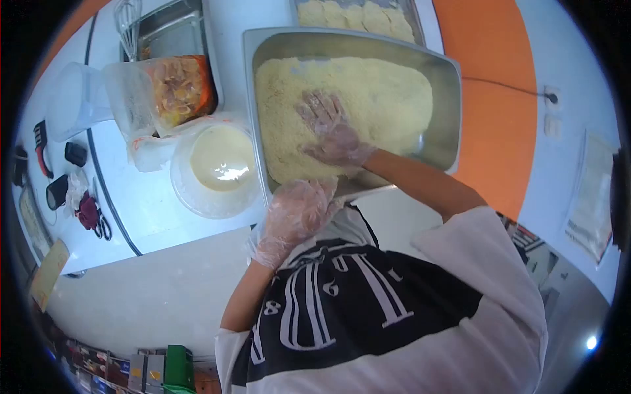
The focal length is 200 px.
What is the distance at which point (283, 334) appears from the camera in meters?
0.20

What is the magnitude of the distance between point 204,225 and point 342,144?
1.276 ft

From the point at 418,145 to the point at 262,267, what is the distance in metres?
0.55

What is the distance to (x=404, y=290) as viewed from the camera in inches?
7.69

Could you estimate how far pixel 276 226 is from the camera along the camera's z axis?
0.32 m

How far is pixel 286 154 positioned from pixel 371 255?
0.27m

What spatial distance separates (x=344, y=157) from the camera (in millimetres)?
433

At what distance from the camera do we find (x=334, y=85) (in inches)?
16.16

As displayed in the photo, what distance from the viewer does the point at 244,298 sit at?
314 mm

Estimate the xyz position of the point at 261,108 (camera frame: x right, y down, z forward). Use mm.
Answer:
(-116, -183, 365)

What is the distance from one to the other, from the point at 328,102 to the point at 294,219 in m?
0.27

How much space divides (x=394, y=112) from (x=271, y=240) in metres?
0.41

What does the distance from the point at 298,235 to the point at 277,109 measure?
254 millimetres

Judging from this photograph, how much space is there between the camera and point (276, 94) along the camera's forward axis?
0.37m

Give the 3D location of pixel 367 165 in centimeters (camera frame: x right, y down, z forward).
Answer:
(9.9, -6.9, 40.4)

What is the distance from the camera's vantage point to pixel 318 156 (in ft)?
1.40

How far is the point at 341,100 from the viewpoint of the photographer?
0.42 m

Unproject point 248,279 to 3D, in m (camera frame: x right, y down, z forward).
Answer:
(-0.126, 0.143, 0.323)
